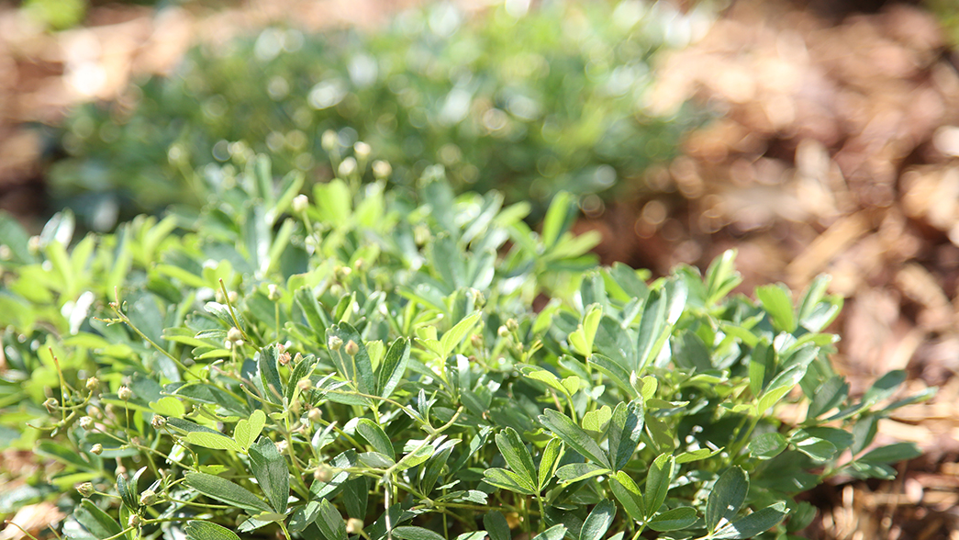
Operator: Does the camera see the dark green leaf near (226, 491) from a shorter distance than pixel (708, 302)? (Y/N)
Robot: Y
Operator: How far into the scene is pixel (909, 530), counting from the camera?
Robot: Approximately 33.5 cm
Operator: Give me the range from the camera to pixel (857, 495).
Robot: Approximately 33.9 cm
Operator: Can you measure pixel (337, 279) to the dark green leaf near (226, 491)?
Robot: Approximately 7.0 cm
Operator: Camera-to-pixel (337, 279) range?
Robot: Approximately 28.6 cm
Operator: How far is pixel (857, 495) from pixel (909, 530)?
Robot: Approximately 1.8 cm
